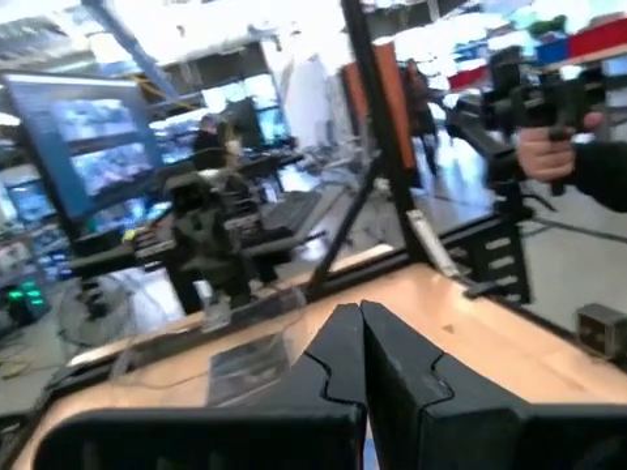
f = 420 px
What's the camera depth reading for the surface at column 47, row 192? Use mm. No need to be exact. 1120 mm
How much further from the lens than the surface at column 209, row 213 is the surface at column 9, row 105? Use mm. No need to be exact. 466 mm
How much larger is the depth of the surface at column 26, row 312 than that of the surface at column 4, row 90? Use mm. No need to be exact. 3008 mm
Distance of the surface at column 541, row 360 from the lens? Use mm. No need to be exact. 466 mm
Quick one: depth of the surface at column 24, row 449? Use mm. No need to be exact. 602 mm
